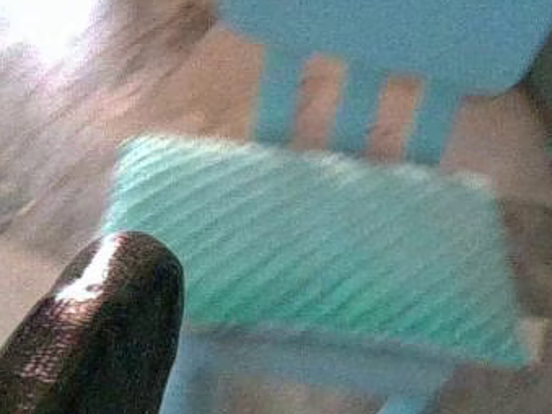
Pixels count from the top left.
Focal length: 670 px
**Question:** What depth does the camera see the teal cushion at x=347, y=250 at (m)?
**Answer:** 0.65 metres or so.

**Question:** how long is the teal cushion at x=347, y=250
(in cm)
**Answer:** My estimate is 41 centimetres.

